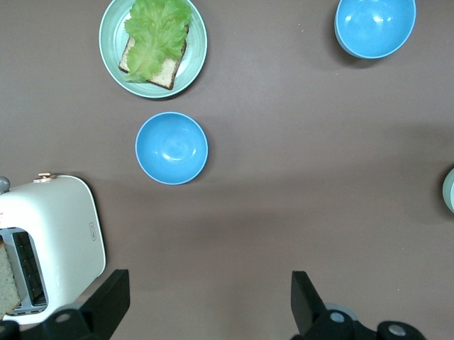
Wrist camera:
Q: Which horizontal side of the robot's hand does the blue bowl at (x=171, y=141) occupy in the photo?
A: left
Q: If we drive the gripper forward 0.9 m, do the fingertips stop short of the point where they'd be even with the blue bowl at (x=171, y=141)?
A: No.
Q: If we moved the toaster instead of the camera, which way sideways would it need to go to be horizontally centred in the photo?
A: right
